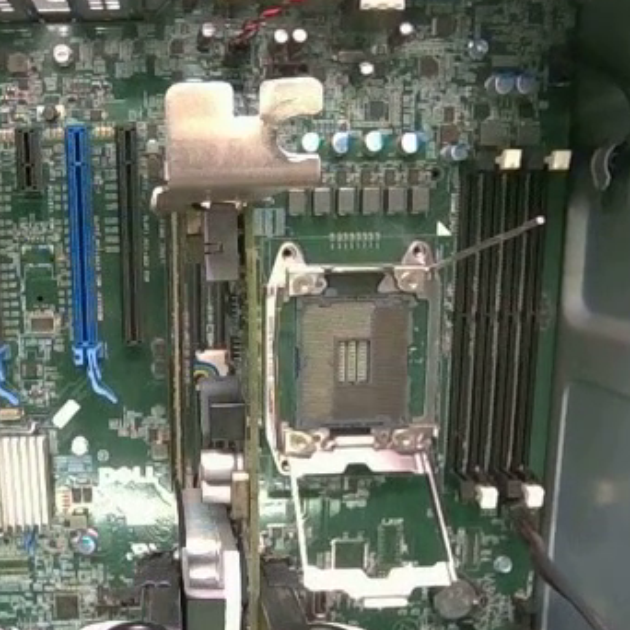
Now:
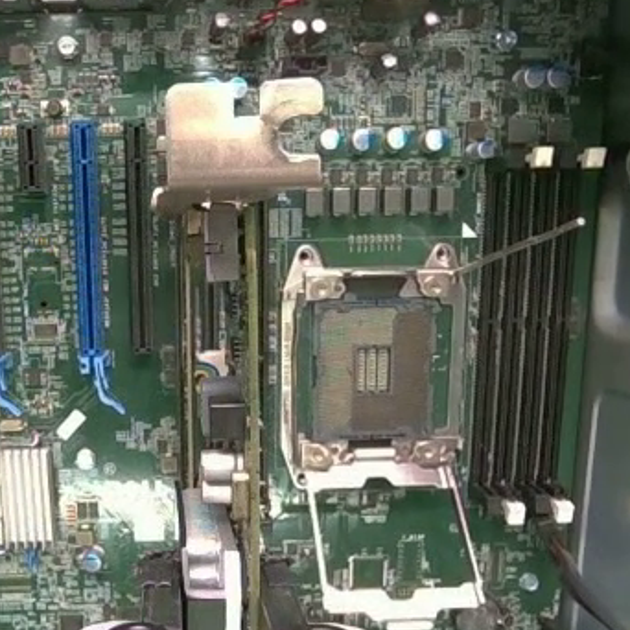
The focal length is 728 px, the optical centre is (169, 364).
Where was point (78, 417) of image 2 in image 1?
[72, 406]
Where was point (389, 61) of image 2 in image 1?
[366, 69]
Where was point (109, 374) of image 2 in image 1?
[102, 365]
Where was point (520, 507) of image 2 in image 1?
[493, 492]
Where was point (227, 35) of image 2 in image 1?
[213, 44]
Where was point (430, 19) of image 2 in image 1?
[405, 29]
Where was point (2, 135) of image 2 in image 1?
[1, 138]
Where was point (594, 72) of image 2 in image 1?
[561, 79]
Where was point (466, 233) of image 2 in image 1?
[441, 231]
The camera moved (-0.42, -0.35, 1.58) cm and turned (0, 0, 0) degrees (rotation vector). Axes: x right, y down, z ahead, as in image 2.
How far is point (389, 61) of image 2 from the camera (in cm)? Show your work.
Same point in image 1: (366, 69)
Lens distortion: small
With the camera's turn undone = (366, 69) rotated by (0, 0, 0) degrees = (366, 69)
Disparity in x = 366 - 389 = -23 px
Pixels from centre = 366 - 169 = 197 px
Depth = (focal length * move right - pixels from centre * move ahead) / disparity = (728 * (-0.42) - 197 * 1.58) / (-23) = (-305.76 - 311.26) / (-23) = -617.02 / (-23) = 26.8 cm
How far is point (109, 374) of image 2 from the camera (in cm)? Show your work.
Same point in image 1: (102, 365)
Lens distortion: small
With the camera's turn undone = (102, 365) rotated by (0, 0, 0) degrees = (102, 365)
Disparity in y = 365 - 374 = -9 px, too small to triangulate
Depth by eye ~ 30.1 cm
